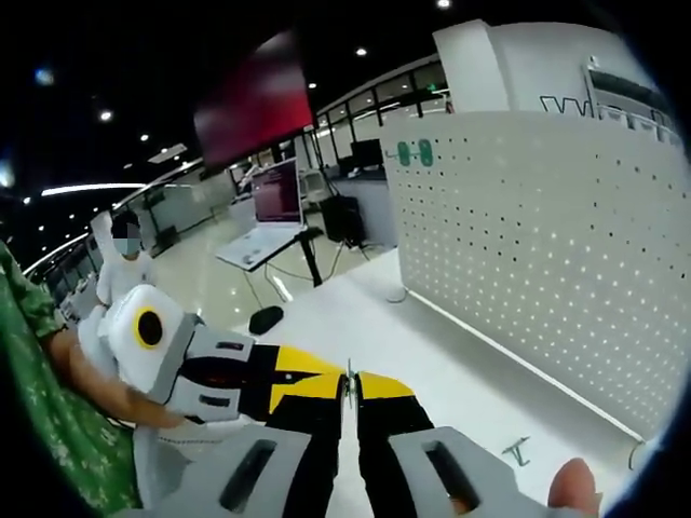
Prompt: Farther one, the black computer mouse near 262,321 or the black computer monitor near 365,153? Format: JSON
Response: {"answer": "black computer monitor"}

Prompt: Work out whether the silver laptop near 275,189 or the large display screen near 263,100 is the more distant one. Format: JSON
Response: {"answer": "silver laptop"}

